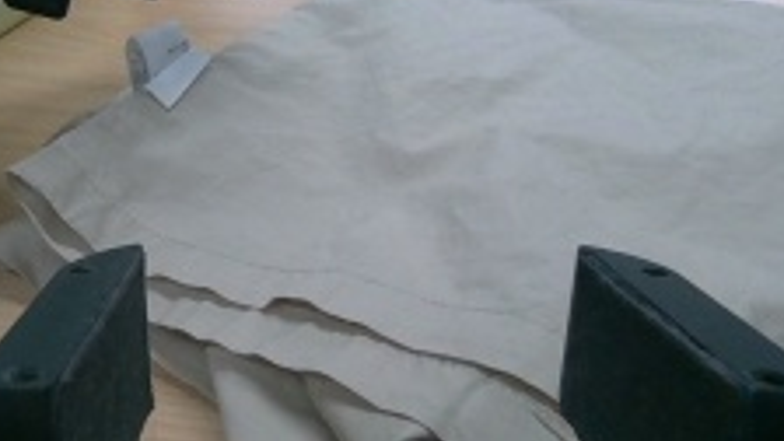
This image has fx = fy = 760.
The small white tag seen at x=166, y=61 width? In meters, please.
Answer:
About 0.021 m.
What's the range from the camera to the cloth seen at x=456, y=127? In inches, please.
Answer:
About 8.8 in.
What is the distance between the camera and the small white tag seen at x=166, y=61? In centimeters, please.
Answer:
About 24.1 cm.
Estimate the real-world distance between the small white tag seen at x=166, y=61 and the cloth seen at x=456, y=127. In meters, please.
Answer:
About 0.093 m.
